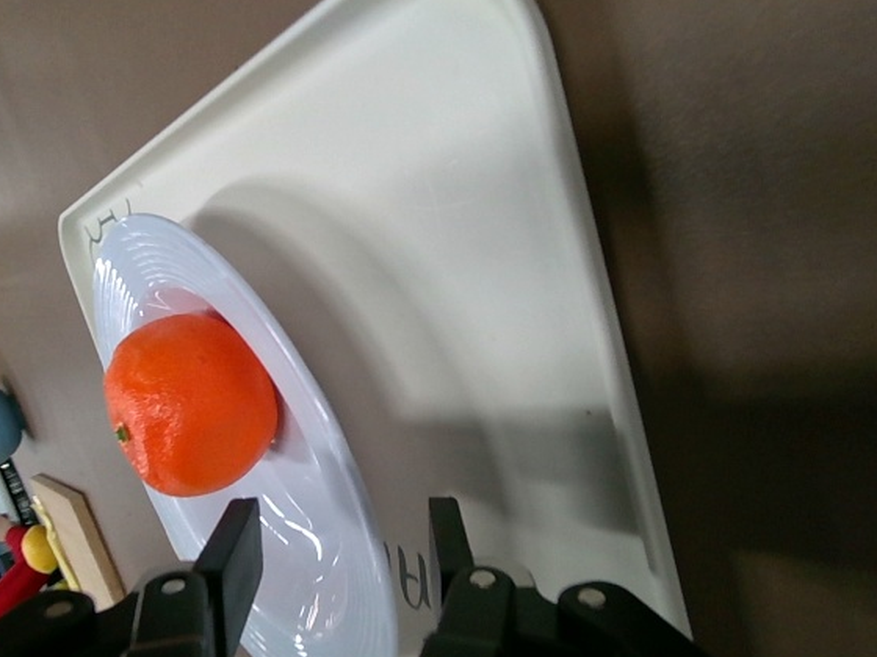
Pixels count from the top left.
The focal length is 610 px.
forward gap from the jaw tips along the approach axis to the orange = 6.1 centimeters.
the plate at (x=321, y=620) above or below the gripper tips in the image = Below.
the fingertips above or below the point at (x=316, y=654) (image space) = Above.
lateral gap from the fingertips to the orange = 6.0 centimeters left.
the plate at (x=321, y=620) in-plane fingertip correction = 1.4 centimeters left, then 7.9 centimeters down.
